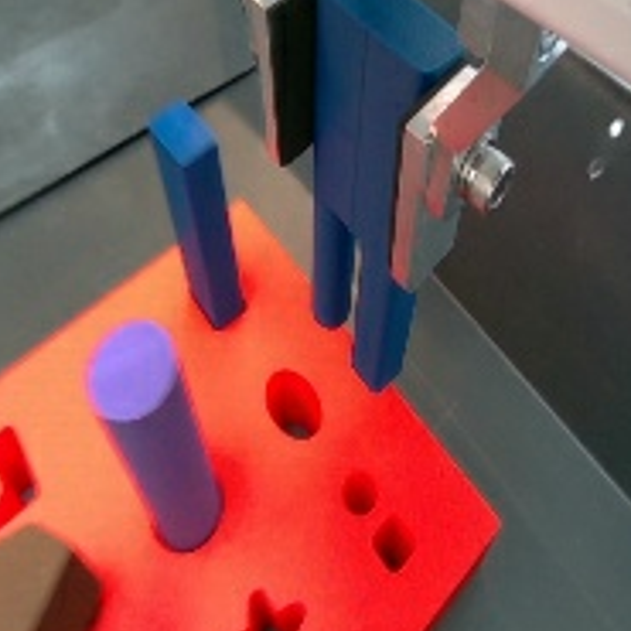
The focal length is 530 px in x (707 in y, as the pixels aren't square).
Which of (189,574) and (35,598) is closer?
(35,598)

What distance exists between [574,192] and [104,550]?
0.955 ft

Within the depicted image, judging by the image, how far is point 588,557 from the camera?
0.31 m

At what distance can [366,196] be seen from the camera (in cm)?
15.3

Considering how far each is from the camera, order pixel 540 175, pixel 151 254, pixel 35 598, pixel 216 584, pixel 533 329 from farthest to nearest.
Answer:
pixel 151 254
pixel 533 329
pixel 540 175
pixel 216 584
pixel 35 598

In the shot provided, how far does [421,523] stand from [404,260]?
16.2 centimetres

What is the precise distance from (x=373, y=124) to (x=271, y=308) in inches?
7.90

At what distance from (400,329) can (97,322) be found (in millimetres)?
219

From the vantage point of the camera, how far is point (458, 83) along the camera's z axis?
115 millimetres

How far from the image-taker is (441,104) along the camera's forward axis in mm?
116

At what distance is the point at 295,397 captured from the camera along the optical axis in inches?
12.83

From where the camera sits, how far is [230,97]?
1.649 feet

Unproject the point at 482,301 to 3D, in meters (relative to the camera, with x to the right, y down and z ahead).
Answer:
(0.118, -0.007, 0.373)

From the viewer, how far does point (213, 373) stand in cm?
31.2

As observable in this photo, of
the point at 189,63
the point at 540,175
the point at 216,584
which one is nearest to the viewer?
the point at 216,584

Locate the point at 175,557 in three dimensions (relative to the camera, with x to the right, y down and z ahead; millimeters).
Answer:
(-68, 89, 265)

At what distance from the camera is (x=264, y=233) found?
35.9 cm

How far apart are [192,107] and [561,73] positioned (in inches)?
13.08

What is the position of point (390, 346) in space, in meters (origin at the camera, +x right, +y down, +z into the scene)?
(0.026, 0.008, 0.185)

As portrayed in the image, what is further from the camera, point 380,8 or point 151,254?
point 151,254

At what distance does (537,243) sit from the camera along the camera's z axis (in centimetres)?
32.6

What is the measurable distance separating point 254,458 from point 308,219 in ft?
0.61
